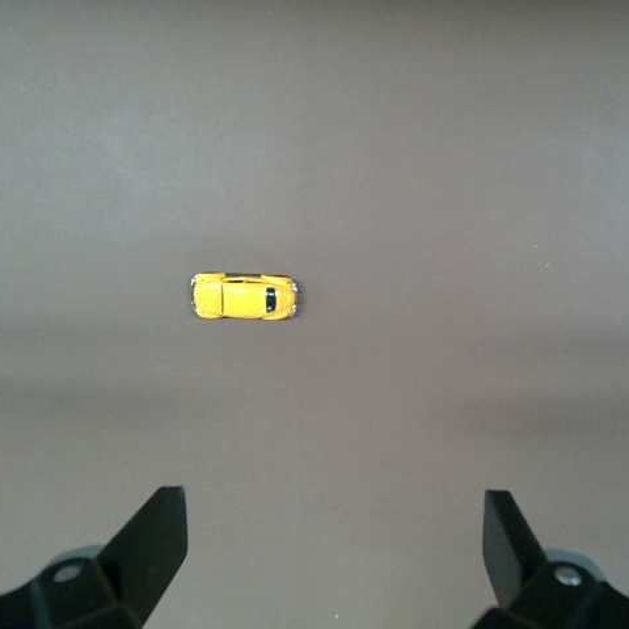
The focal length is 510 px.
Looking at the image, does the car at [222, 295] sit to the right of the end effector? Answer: No
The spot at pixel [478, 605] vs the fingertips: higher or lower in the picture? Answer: In the picture, the spot at pixel [478, 605] appears lower than the fingertips.
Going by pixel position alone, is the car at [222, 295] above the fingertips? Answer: Yes.
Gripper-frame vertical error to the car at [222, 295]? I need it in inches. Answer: The gripper's vertical error to the car at [222, 295], expressed in its own frame, is 1.6 in up.
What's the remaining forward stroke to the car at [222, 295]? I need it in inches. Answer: The approach depth from the fingertips to the car at [222, 295] is about 13.9 in.
